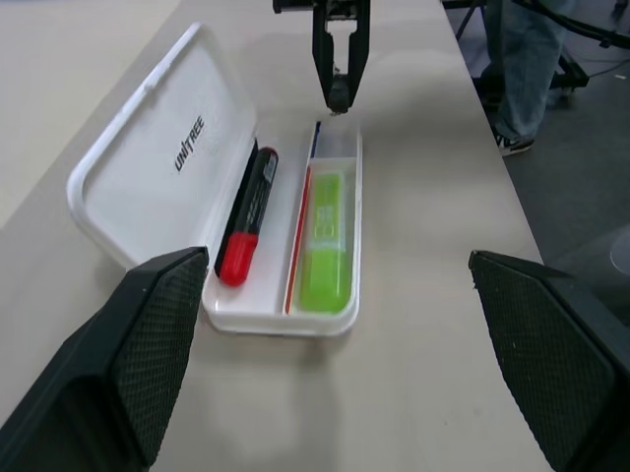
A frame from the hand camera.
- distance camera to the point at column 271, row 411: 174 mm
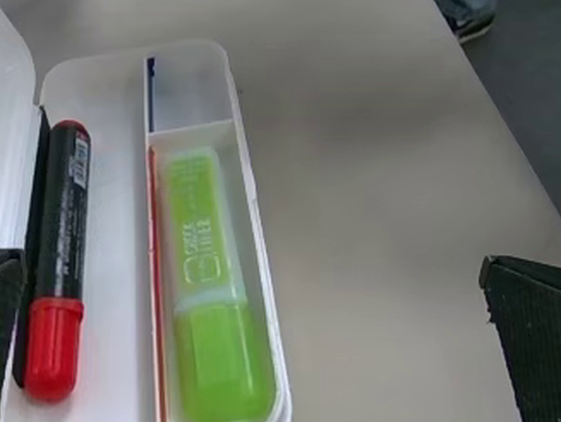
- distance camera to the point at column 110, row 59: 298 mm
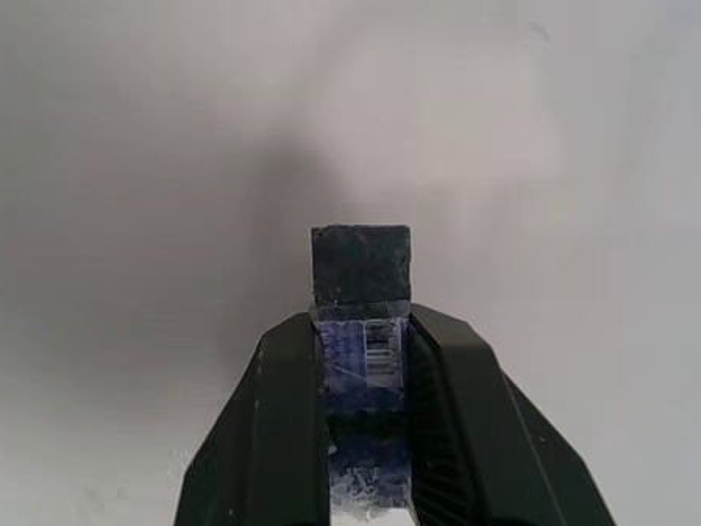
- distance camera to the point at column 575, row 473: 67 mm
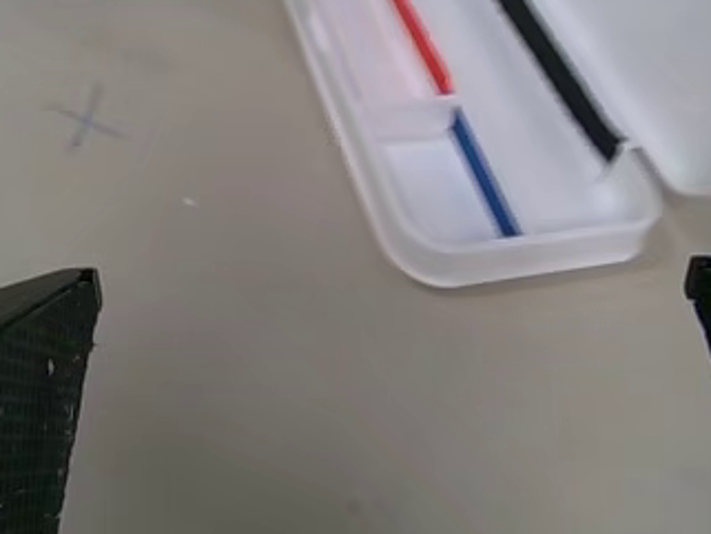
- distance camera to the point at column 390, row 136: 278 mm
